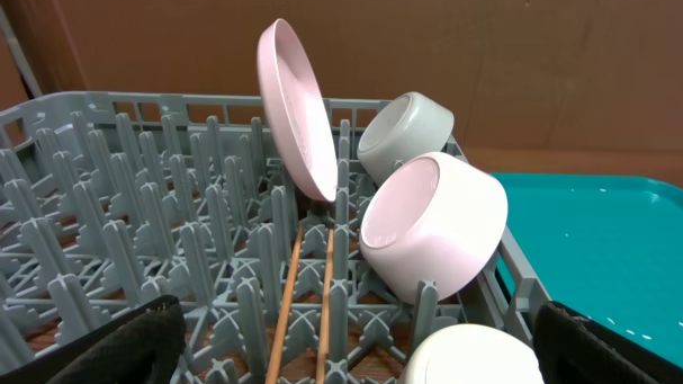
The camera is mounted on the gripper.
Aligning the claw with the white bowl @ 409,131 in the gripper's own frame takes 47 mm to the right and 38 mm down.
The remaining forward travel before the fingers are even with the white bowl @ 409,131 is 280 mm.
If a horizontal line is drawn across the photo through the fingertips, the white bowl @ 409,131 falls above it.
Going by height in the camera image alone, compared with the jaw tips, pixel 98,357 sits lower.
